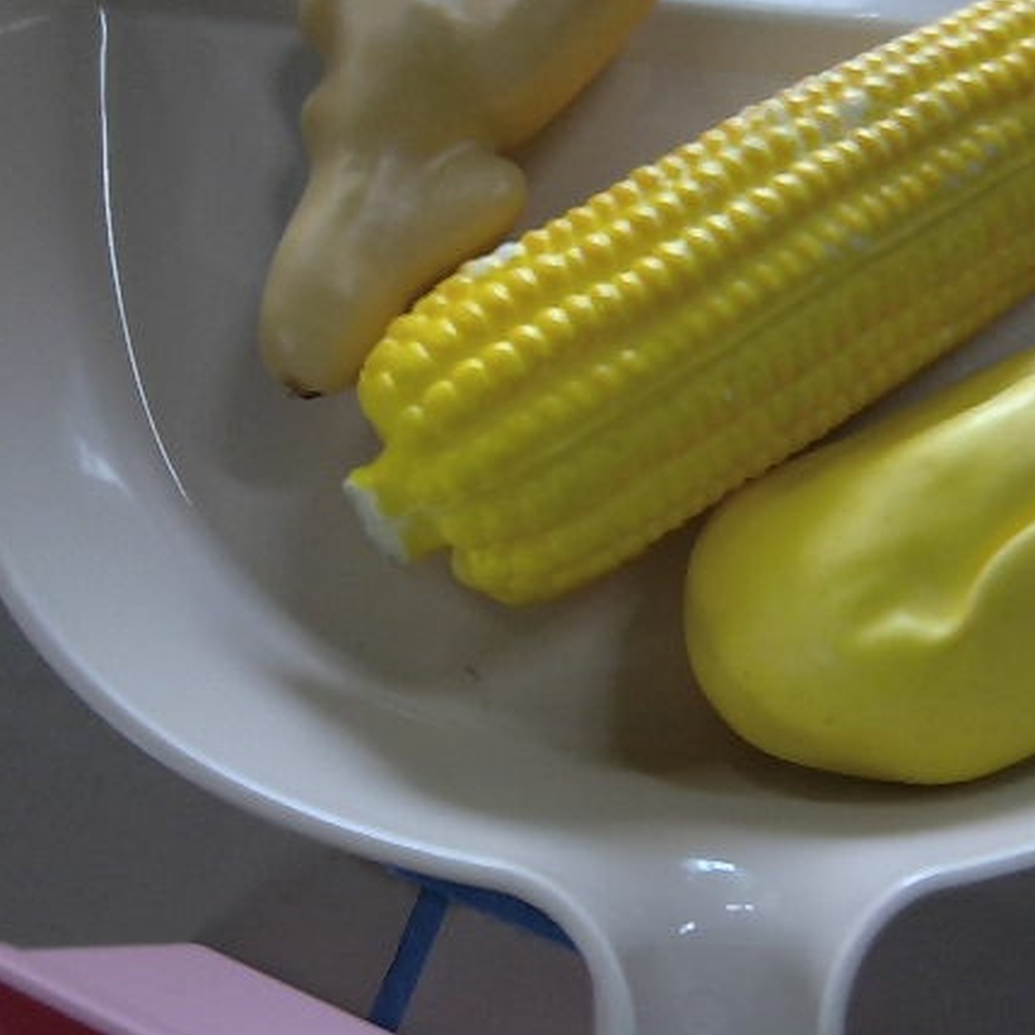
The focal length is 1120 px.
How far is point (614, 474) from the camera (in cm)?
16.0
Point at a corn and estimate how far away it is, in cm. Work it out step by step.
Location: (633, 360)
Opposite edges: (745, 111), (912, 373)
Apparent size = √((912 - 745)² + (373 - 111)²) = 311 px
Physical size ≈ 4.7 cm
Distance from the camera = focal length · physical size / apparent size = 1120 · 4.7 / 311 = 16.9 cm
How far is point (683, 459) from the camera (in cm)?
16.4
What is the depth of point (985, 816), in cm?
15.5
